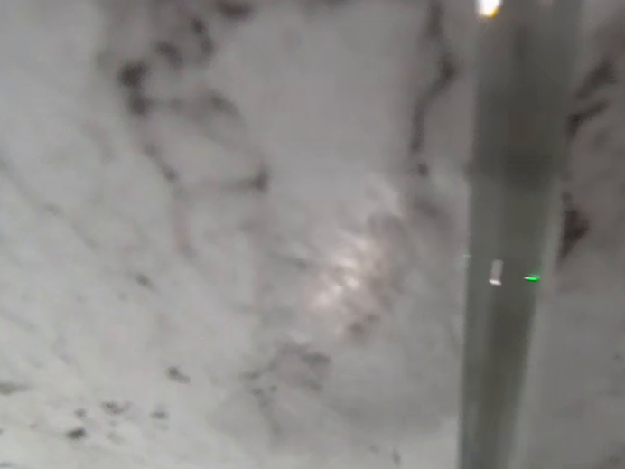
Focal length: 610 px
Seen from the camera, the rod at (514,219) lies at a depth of 4.7 centimeters.
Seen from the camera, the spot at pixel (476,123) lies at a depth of 4.4 centimeters.
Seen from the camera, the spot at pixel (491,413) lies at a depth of 5.9 centimeters.
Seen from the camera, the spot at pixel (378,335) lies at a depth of 5.9 centimeters.
